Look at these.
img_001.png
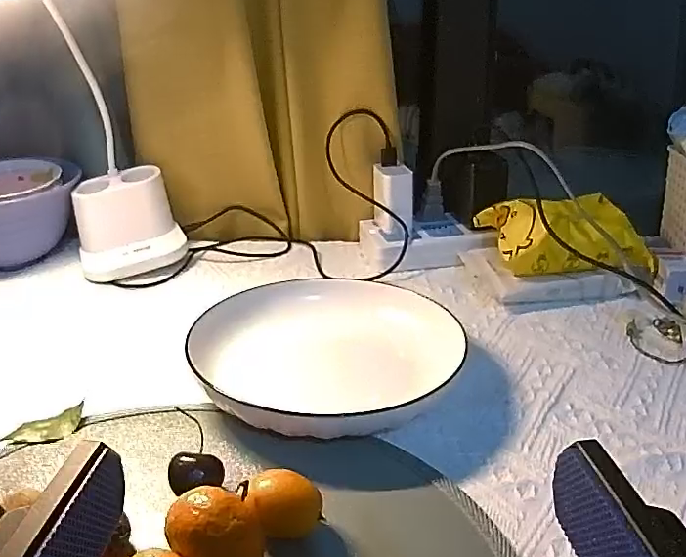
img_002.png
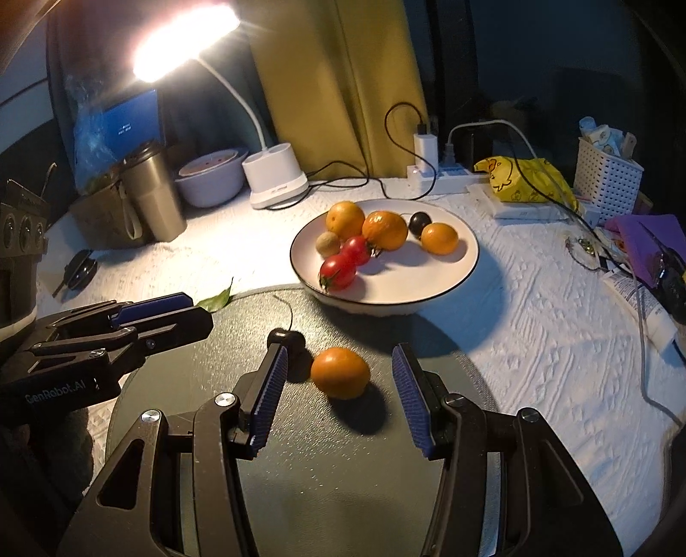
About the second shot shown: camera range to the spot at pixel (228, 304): 25 cm
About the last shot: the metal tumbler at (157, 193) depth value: 32 cm
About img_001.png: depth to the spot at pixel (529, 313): 47 cm
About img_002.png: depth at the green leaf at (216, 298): 26 cm
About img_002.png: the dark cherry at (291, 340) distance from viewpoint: 18 cm
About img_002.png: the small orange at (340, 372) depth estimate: 15 cm
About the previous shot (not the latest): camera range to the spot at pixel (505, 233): 50 cm
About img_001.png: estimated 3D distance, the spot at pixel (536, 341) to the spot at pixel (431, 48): 32 cm
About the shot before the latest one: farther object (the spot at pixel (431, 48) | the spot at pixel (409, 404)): the spot at pixel (431, 48)
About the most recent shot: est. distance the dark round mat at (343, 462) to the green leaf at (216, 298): 20 cm
